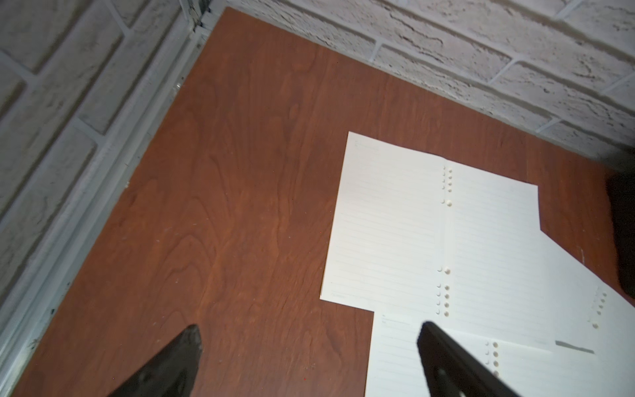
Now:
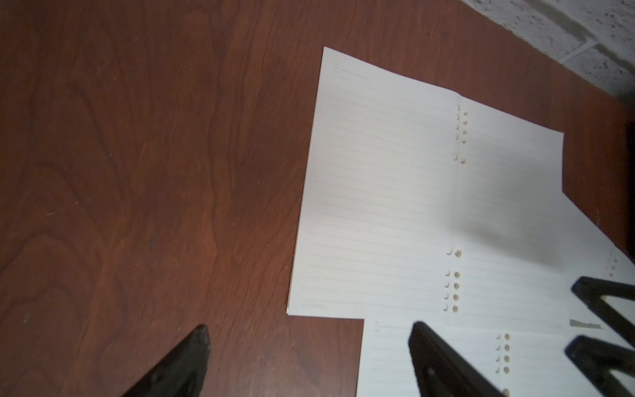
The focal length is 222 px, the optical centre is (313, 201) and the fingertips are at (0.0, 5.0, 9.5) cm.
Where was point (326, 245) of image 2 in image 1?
[347, 256]
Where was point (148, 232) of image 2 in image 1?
[241, 238]
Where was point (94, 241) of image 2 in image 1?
[213, 241]
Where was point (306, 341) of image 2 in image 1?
[332, 321]
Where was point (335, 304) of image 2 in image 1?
[353, 297]
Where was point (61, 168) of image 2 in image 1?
[202, 200]
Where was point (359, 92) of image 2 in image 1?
[371, 158]
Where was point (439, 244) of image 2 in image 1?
[432, 263]
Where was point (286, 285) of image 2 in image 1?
[320, 280]
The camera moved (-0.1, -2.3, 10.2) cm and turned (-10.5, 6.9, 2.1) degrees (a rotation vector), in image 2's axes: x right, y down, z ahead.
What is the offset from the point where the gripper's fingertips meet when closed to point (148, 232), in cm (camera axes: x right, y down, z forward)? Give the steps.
Same point in image 1: (241, 238)
Lens distortion: small
With the camera's turn undone = (241, 238) rotated by (10.5, -6.9, -2.1) degrees = (212, 201)
Disparity in x = 212 - 148 = 64 px
Pixels from centre = 212 - 313 = -101 px
Depth = (focal length * move right - pixels from centre * move ahead) / disparity = (222 * (-0.1) - (-101) * 10.2) / 64 = (-22.2 - (-1030.2)) / 64 = 1008 / 64 = 15.8 cm
Right of the camera = (x - centre x) * depth / focal length = (148 - 313) * 15.8 / 222 = -11.7 cm
Down from the camera = (y - centre y) * depth / focal length = (232 - 201) * 15.8 / 222 = 2.2 cm
Offset = (right, down, depth) - fingertips = (-11.7, 2.2, 15.8) - (0.0, 5.0, 9.5) = (-11.7, -2.8, 6.3) cm
Is that point where the fingertips would close? no
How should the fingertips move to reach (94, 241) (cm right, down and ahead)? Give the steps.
Same point in image 1: (213, 241)
Lens distortion: small
With the camera's turn undone = (213, 241) rotated by (10.5, -6.9, -2.1) degrees = (182, 205)
Disparity in x = 182 - 94 = 88 px
Pixels from centre = 182 - 313 = -131 px
Depth = (focal length * move right - pixels from centre * move ahead) / disparity = (222 * (-0.1) - (-131) * 10.2) / 88 = (-22.2 - (-1336.2)) / 88 = 1314 / 88 = 14.9 cm
Right of the camera ~ -14.8 cm
Down from the camera ~ 2.5 cm
Offset = (right, down, depth) - fingertips = (-14.8, 2.5, 14.9) - (0.0, 5.0, 9.5) = (-14.8, -2.5, 5.4) cm
Is that point where the fingertips would close? no
